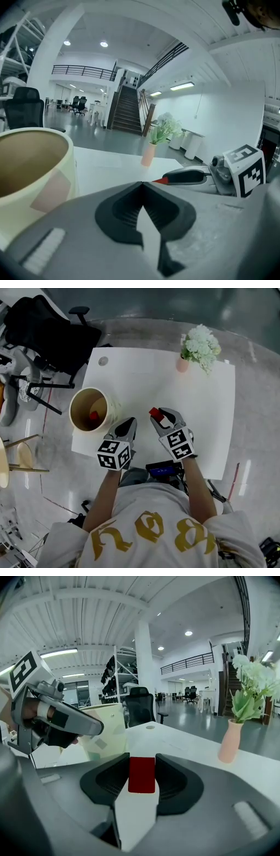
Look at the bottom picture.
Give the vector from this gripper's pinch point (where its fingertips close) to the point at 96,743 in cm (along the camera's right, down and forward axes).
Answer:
(-12.5, 3.1, 11.4)

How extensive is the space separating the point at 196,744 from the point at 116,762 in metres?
0.34

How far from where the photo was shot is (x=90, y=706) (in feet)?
1.10

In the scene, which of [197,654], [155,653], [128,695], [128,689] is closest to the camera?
[128,695]

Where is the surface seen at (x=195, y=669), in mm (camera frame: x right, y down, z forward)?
(3676, -3071, 4391)

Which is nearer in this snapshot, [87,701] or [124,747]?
[124,747]

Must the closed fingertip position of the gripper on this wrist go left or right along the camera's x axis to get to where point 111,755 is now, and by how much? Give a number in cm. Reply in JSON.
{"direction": "left", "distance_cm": 8.9}

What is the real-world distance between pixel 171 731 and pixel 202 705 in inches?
102.05

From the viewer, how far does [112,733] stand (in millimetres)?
242

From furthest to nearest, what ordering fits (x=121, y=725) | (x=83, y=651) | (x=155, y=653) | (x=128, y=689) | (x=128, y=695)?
(x=155, y=653), (x=83, y=651), (x=128, y=689), (x=128, y=695), (x=121, y=725)

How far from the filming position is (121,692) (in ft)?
5.92

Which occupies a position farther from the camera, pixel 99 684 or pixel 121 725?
pixel 99 684

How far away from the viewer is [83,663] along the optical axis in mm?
3220

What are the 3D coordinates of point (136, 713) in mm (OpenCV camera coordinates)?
(-62, -33, 1423)

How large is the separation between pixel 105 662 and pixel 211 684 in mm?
4821

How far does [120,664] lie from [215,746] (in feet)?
5.74

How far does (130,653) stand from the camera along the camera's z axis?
4.998 feet

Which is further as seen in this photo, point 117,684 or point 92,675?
point 92,675

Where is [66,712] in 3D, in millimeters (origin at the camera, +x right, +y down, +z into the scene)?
(-99, -5, 91)

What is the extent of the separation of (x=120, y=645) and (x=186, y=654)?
206.13 inches

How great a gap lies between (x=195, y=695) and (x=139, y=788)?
5.46 meters

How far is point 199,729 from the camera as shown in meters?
1.47

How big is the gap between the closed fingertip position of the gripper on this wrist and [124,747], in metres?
0.20

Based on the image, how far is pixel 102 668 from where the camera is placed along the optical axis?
394.9 cm

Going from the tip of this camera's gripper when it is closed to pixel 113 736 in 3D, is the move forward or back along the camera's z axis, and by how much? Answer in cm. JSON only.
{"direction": "forward", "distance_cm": 13.7}

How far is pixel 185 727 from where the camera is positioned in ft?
5.51

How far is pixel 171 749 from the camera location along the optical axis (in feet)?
0.96
